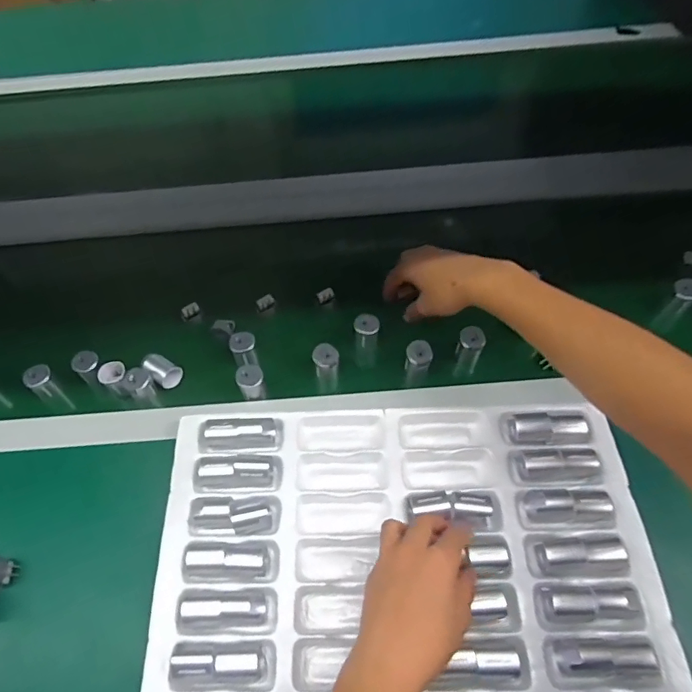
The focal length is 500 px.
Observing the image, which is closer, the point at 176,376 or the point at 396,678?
the point at 396,678

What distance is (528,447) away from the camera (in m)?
0.523

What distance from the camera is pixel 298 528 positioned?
0.466m

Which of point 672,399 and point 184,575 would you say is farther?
point 184,575

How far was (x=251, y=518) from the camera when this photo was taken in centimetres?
45.6

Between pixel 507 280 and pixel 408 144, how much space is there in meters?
2.091

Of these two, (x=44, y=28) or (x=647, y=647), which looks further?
(x=44, y=28)

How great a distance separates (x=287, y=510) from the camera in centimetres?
47.9

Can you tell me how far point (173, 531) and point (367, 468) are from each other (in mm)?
206

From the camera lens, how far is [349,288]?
1.252m

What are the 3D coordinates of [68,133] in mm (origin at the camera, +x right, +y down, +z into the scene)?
(-988, -740, 1813)

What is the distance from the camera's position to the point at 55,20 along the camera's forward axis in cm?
179.7

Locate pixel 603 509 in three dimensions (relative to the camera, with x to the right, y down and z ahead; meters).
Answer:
(0.242, 0.157, 0.467)

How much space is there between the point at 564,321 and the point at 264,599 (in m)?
0.365

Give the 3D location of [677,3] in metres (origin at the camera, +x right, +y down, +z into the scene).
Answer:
(0.655, -0.670, 1.108)

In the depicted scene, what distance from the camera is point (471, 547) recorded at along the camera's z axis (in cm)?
44.8

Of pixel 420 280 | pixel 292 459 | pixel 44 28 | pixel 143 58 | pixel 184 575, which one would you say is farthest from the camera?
pixel 143 58

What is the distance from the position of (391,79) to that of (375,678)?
2231 millimetres

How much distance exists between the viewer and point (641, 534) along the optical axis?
46.2 cm

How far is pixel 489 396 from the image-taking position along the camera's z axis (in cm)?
55.3

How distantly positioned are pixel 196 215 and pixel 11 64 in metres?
1.500

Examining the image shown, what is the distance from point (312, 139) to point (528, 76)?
46.58 inches

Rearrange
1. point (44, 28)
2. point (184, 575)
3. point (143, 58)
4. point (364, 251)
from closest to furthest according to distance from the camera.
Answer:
point (184, 575), point (364, 251), point (44, 28), point (143, 58)
